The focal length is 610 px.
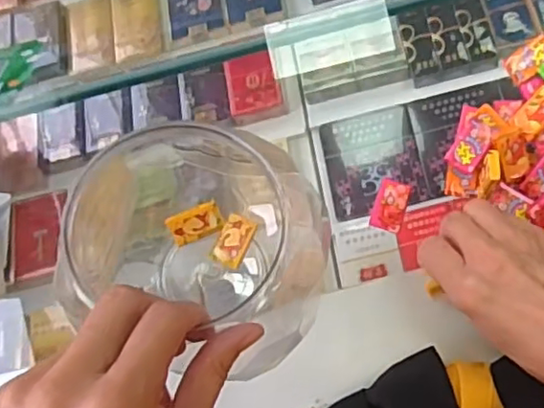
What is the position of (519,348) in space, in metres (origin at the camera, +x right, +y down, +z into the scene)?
(0.137, 0.080, 0.322)

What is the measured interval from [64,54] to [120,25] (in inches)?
2.75

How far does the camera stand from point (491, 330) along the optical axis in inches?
12.99

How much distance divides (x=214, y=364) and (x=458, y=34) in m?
0.452

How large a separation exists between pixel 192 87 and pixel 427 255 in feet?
1.292

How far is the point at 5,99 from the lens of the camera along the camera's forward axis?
52.1 cm

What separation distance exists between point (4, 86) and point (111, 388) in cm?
35.9

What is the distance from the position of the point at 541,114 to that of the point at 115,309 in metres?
0.285

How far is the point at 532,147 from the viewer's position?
1.282 feet

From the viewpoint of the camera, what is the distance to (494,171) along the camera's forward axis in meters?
0.376

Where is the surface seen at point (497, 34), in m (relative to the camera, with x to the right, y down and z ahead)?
(0.228, -0.173, 0.590)

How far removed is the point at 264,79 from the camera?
0.648 meters

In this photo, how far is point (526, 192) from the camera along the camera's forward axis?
393 millimetres

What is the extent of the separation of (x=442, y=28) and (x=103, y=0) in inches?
15.37

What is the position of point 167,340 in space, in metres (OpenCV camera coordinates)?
(-0.041, 0.056, 0.265)

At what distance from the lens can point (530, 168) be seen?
1.280ft

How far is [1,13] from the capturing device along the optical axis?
30.43 inches

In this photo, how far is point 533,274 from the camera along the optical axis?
0.325m
